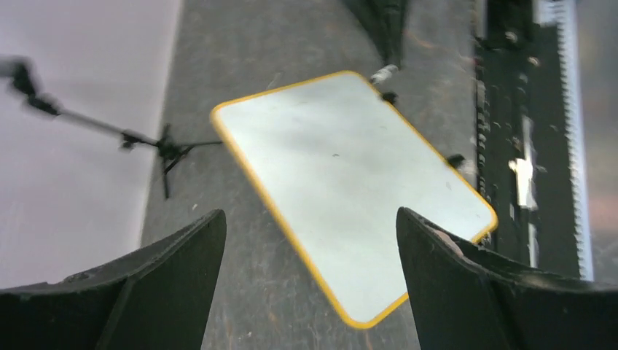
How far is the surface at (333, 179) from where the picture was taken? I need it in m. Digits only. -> 0.414
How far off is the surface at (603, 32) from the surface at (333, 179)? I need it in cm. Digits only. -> 45.1
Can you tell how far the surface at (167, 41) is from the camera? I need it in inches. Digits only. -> 32.5
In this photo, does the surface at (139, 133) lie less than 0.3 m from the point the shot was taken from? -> Nope.
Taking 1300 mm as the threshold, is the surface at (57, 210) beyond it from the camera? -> Nope.
